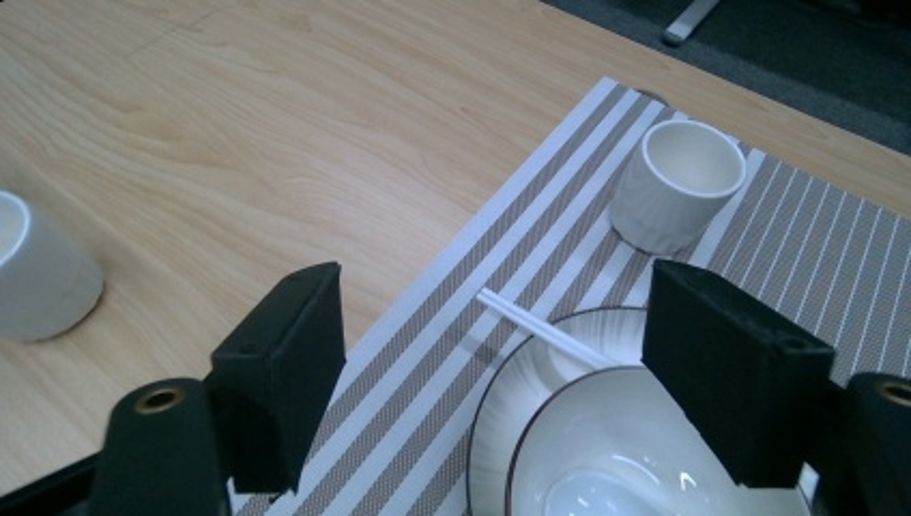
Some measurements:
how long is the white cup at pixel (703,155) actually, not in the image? I'd say 3.4 inches.
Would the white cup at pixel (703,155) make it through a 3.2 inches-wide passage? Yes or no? yes
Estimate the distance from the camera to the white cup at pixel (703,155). I'd estimate 11.9 inches.
